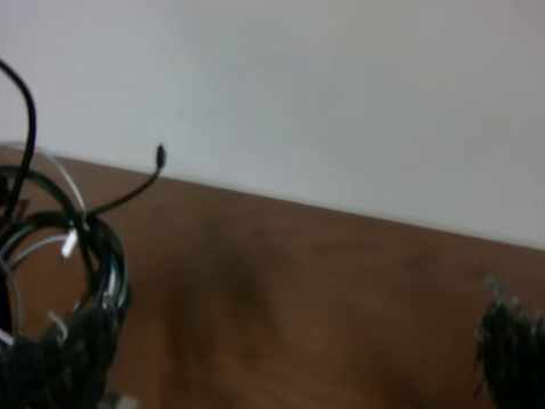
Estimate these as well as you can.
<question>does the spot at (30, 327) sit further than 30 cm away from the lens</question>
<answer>yes</answer>
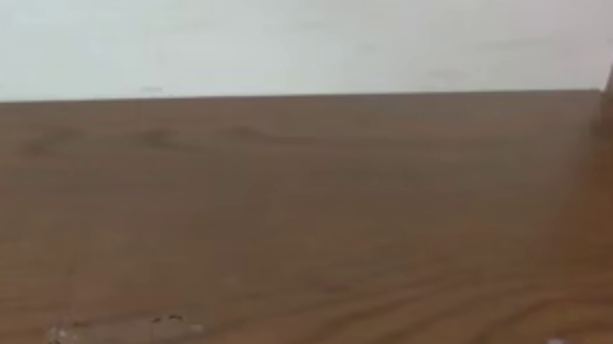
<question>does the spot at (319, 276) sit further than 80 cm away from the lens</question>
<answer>no</answer>
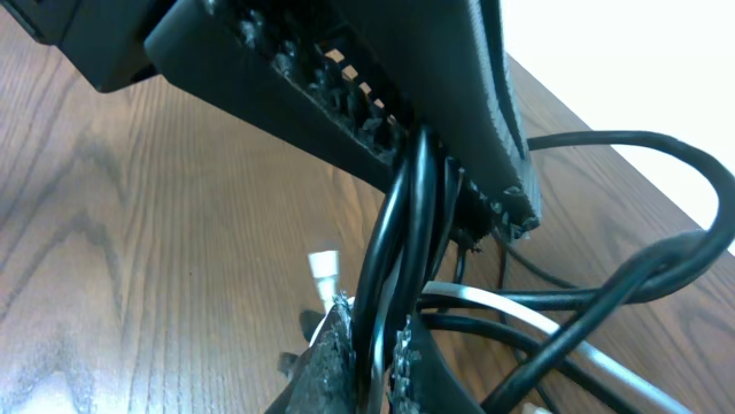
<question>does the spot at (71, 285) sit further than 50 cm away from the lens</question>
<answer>no</answer>
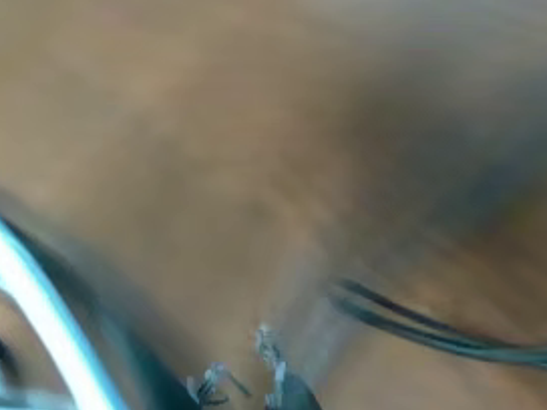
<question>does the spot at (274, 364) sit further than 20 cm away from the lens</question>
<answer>yes</answer>
